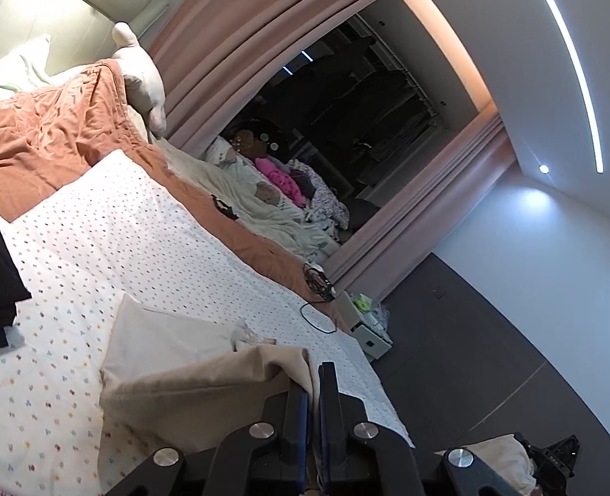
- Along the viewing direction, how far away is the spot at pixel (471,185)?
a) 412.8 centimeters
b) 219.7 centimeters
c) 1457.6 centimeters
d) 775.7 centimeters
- b
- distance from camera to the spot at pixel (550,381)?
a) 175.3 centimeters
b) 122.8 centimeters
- b
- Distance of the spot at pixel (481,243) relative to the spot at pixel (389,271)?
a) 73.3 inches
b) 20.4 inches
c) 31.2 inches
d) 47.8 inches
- c
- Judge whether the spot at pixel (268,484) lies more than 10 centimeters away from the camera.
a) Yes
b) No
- b
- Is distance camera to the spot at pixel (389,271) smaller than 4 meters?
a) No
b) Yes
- b
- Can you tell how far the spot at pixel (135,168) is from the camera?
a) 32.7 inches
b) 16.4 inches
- a
